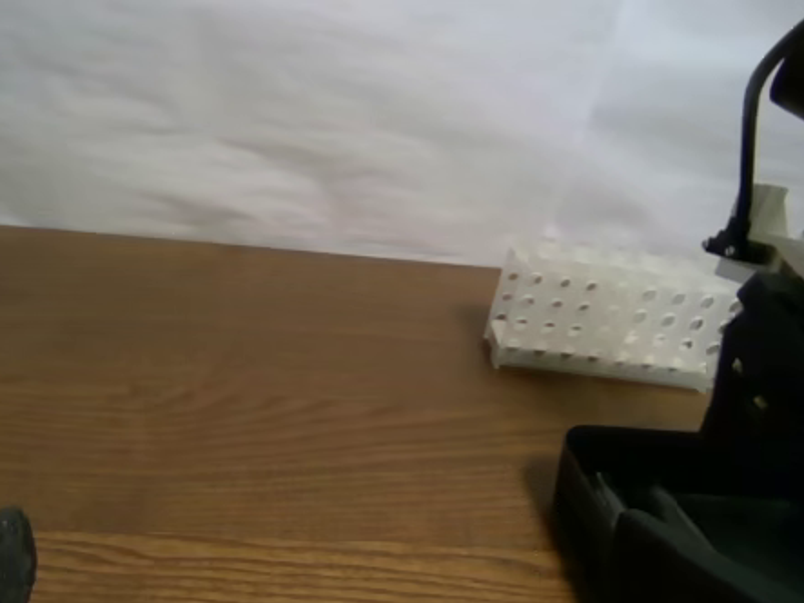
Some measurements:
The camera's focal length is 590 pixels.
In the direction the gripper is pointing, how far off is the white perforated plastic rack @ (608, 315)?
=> 36.3 cm
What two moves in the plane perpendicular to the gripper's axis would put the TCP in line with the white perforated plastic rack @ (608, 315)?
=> right 22.4 cm, then down 12.5 cm
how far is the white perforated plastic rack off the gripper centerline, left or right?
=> right 22.4 cm
